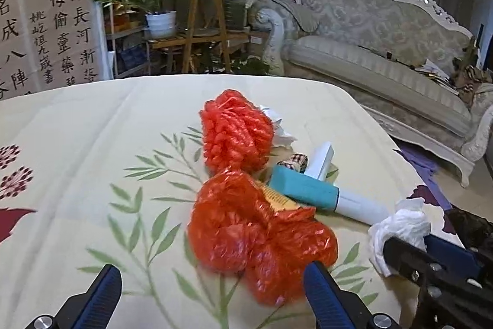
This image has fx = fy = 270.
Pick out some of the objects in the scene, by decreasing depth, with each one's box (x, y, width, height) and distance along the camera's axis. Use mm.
white flower pot: [146, 11, 30, 28]; 1078 mm
white crumpled tissue: [259, 105, 37, 42]; 218 mm
red plastic bag: [199, 90, 75, 83]; 176 mm
teal and white tube: [269, 165, 122, 61]; 176 mm
red plastic bag: [187, 170, 151, 136]; 125 mm

